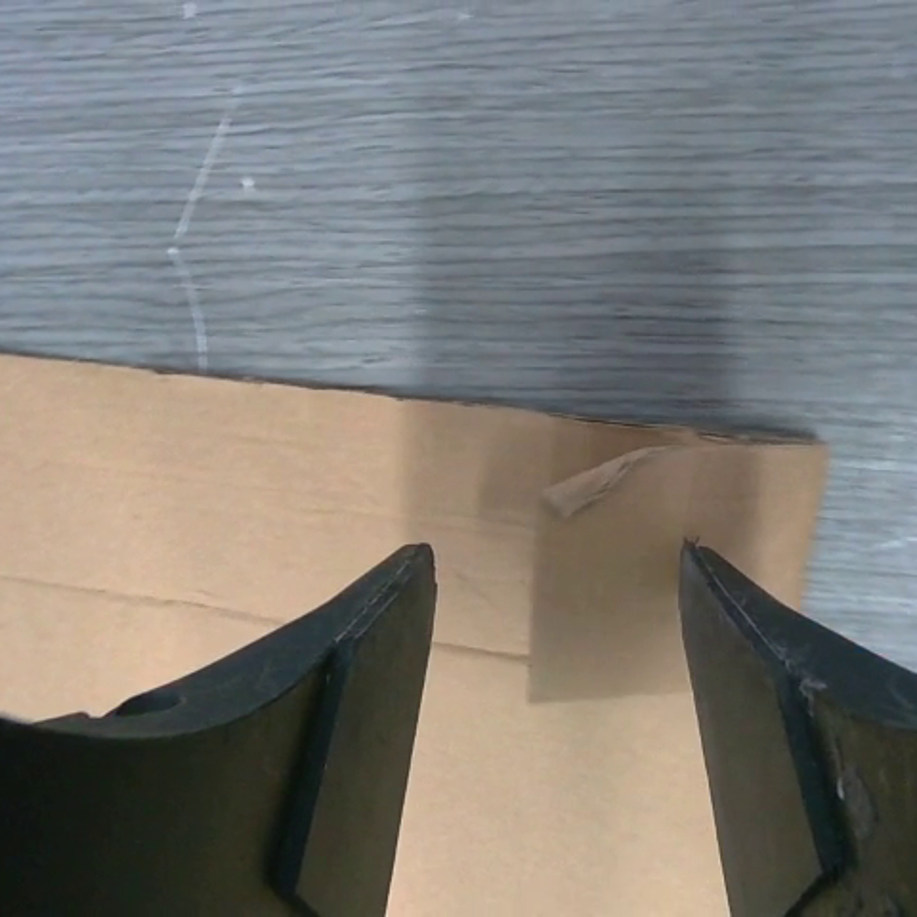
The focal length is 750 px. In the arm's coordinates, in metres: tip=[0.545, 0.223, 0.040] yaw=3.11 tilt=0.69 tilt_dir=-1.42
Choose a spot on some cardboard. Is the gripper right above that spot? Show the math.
Cardboard: pixel (157, 516)
Spot straight below the gripper: (563, 532)
Offset right in the picture ≈ -0.101 m
Offset up in the picture ≈ 0.000 m
Picture right, in the arm's axes = (cos(yaw), sin(yaw)) = (cos(3.11), sin(3.11)) = (-1.000, 0.032)
Picture up, in the arm's axes = (-sin(yaw), cos(yaw)) = (-0.032, -1.000)
Move = offset right × picture right + offset up × picture up = -0.101 × (-1.000, 0.032) + 0.000 × (-0.032, -1.000) = (0.101, -0.003) m
Goal = tip + move = (0.545, 0.223) + (0.101, -0.003) = (0.646, 0.220) m
Length of the move = √(0.101² + (-0.003)²) = 0.101 m
Lined up (within 0.02 m)? 0.101 ≥ 0.02, so no
